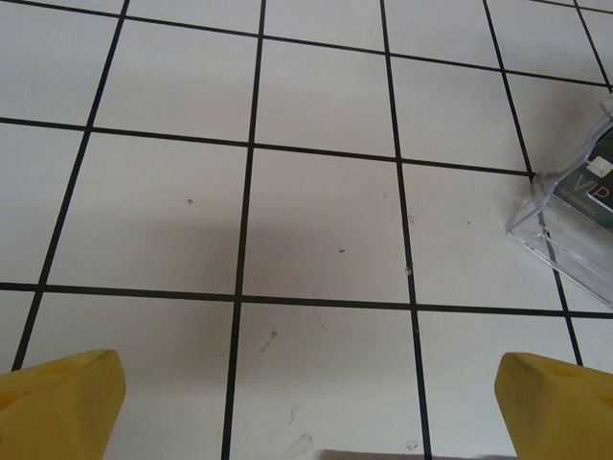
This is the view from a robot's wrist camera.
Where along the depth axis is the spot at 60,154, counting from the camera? around 22.2 cm
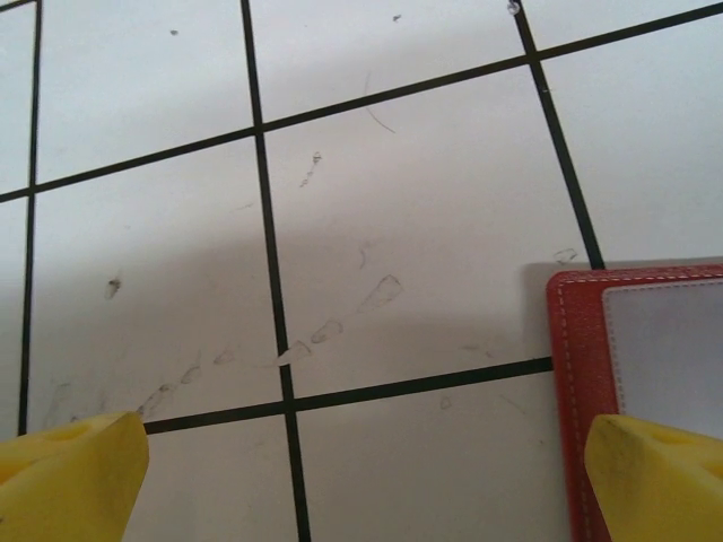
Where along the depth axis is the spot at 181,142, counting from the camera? around 17.2 cm
